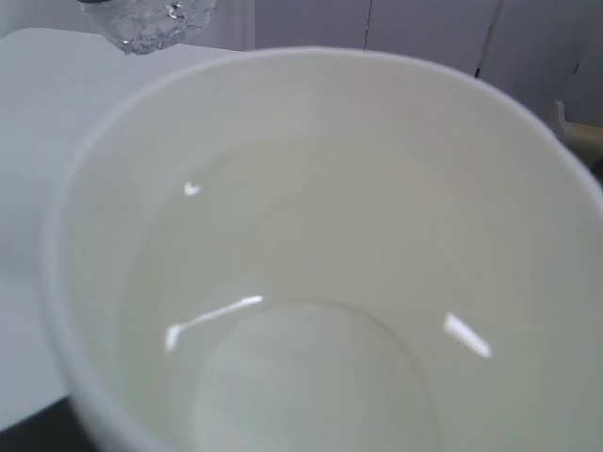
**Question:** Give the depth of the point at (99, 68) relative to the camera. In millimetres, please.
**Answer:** around 500 mm

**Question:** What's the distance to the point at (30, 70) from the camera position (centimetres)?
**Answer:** around 48.8 cm

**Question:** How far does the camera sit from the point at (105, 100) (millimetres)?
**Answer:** around 448 mm

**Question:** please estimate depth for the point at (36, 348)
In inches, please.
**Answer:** around 9.6 in

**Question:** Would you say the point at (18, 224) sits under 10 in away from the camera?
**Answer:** no

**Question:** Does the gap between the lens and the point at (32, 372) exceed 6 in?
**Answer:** yes

